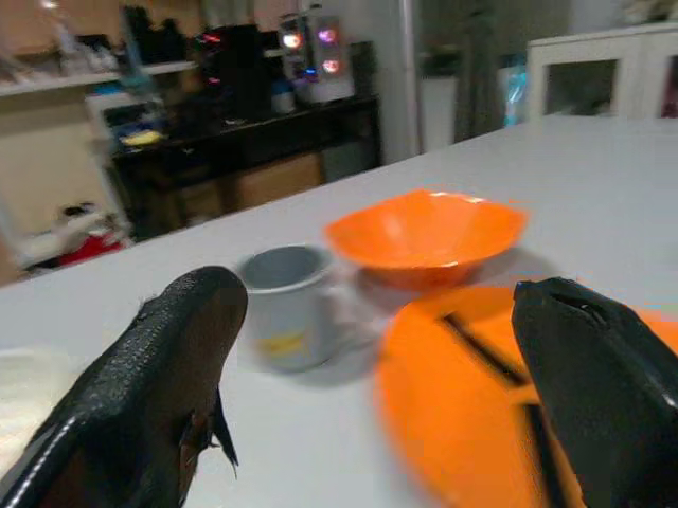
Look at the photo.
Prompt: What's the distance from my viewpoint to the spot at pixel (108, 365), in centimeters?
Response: roughly 6.2 centimeters

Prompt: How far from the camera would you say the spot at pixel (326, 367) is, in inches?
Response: roughly 13.3 inches

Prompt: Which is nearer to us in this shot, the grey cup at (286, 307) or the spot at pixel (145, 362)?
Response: the spot at pixel (145, 362)

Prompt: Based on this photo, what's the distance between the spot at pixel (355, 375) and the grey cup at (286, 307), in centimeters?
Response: roughly 7.4 centimeters

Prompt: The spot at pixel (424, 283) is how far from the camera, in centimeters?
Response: roughly 38.5 centimeters

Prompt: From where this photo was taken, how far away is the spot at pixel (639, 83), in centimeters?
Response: roughly 107.9 centimeters

